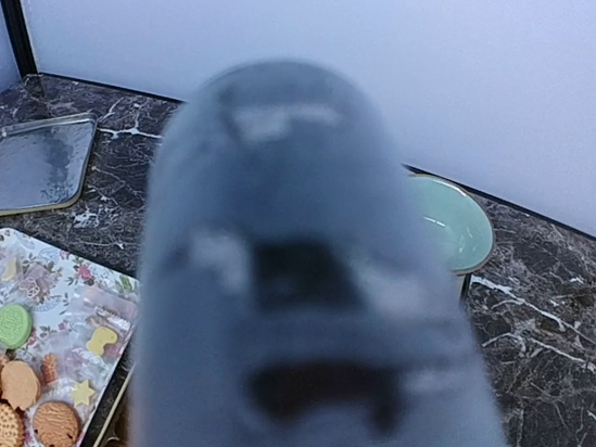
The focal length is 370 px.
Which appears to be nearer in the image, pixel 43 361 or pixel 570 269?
pixel 43 361

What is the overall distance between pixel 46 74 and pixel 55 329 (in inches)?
23.64

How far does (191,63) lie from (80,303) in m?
0.377

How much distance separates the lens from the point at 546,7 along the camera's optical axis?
302mm

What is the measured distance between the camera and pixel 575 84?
13.65 inches

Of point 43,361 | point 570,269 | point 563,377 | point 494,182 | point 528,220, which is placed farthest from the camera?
point 494,182

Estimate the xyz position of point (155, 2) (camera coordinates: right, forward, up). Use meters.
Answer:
(-0.203, 0.443, 0.318)

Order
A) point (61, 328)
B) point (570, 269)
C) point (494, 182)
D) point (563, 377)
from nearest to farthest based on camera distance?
point (61, 328)
point (563, 377)
point (570, 269)
point (494, 182)

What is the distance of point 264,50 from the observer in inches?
18.02

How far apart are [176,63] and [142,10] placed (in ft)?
0.331

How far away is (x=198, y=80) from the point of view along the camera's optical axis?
20.50 inches

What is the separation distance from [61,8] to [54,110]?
196 millimetres

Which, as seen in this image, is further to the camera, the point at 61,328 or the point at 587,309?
the point at 587,309

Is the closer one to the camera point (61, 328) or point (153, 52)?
point (61, 328)

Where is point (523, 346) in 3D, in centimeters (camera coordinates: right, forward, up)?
(23.7, 32.7, -13.0)

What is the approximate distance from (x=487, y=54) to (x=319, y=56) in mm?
211

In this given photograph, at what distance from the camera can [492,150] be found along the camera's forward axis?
0.453 m

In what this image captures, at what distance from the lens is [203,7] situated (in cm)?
43.2

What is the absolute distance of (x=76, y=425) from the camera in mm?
223

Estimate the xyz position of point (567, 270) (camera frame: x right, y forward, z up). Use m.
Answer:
(0.357, 0.403, -0.065)

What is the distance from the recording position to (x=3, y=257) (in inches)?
12.23

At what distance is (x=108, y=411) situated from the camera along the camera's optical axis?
238 millimetres

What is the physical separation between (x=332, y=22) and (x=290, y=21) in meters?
0.055
